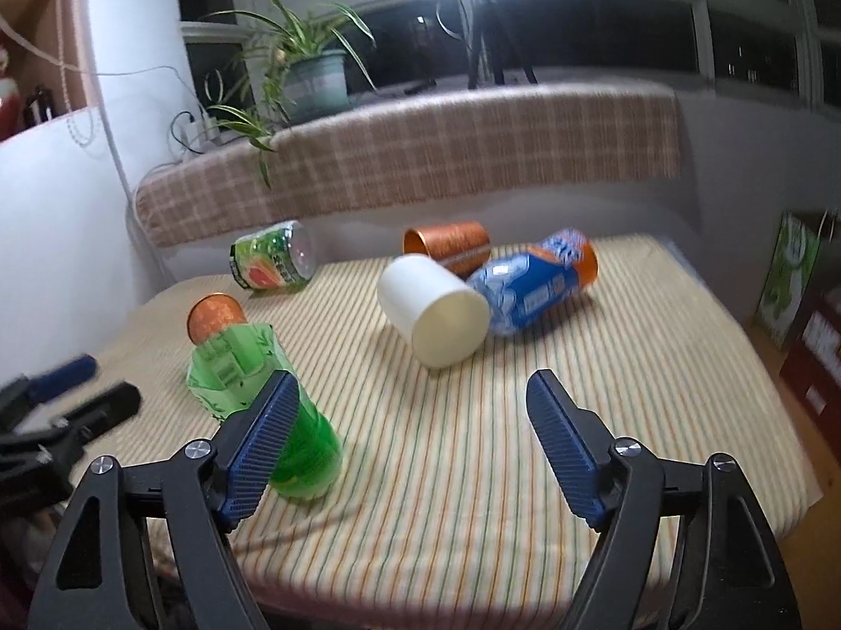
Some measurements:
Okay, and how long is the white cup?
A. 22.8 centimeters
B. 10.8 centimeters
B
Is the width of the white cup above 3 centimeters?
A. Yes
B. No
A
